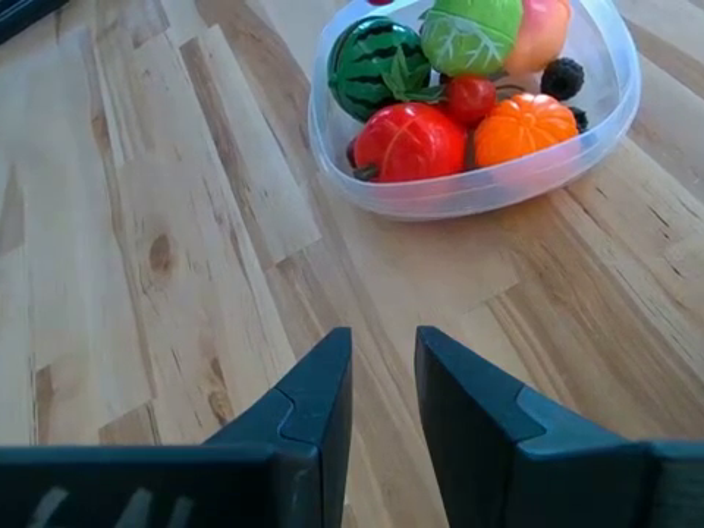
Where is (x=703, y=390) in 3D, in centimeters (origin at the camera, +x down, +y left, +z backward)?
(5.6, -15.4, -20.9)

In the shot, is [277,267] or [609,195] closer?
[609,195]

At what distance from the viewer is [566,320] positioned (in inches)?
9.36

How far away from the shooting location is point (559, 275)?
9.79 inches

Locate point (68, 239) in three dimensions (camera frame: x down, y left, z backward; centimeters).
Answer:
(-2.0, 23.2, -38.1)

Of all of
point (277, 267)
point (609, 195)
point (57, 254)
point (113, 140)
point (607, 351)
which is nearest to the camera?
point (607, 351)

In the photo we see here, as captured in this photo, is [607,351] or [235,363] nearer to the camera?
[607,351]

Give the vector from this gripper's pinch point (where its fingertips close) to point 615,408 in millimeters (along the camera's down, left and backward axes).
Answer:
(46, -111, -106)

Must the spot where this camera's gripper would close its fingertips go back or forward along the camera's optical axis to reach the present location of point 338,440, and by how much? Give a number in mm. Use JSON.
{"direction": "back", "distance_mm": 37}

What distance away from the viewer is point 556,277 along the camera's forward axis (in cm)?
24.8

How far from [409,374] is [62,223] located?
12.75 inches

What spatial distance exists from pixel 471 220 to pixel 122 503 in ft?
0.857

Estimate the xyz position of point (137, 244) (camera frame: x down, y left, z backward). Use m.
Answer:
(-0.015, 0.161, -0.351)

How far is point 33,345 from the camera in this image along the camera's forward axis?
0.339m

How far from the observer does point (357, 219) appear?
29.9 cm

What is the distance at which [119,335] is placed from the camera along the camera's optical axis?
31.7cm

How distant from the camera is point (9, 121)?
50.7 cm

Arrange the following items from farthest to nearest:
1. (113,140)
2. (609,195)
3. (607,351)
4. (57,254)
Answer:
(113,140)
(57,254)
(609,195)
(607,351)

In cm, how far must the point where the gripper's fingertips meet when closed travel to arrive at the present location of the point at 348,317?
16.4

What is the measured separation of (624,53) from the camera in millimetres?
286

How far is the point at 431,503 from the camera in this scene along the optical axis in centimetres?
21.9

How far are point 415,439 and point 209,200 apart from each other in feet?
0.735

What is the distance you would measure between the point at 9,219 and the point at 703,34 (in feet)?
1.796

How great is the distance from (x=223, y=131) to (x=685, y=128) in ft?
1.017

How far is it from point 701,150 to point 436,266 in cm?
15.3

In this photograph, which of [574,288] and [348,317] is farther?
[348,317]

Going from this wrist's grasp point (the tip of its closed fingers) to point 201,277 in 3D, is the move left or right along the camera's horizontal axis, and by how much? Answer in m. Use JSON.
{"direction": "left", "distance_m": 0.109}
